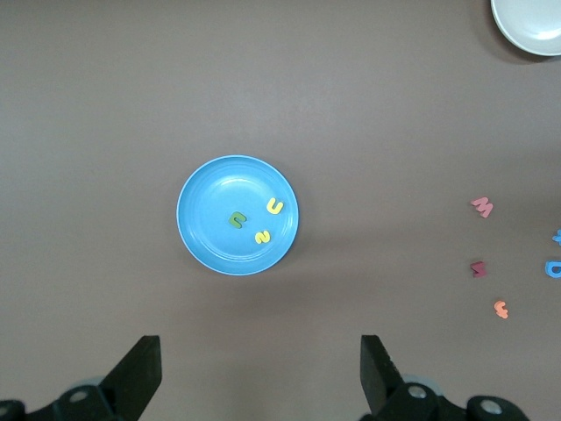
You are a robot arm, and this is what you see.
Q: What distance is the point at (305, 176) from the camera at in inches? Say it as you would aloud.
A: twenty-two inches
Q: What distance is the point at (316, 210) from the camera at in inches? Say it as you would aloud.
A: twenty-three inches
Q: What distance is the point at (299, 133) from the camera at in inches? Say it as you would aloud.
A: twenty-two inches
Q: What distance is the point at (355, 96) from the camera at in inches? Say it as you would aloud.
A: twenty-two inches
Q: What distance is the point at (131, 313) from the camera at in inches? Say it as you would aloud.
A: twenty-four inches
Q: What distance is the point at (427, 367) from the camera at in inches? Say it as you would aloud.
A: twenty-four inches
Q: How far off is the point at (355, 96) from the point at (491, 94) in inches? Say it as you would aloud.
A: nine inches
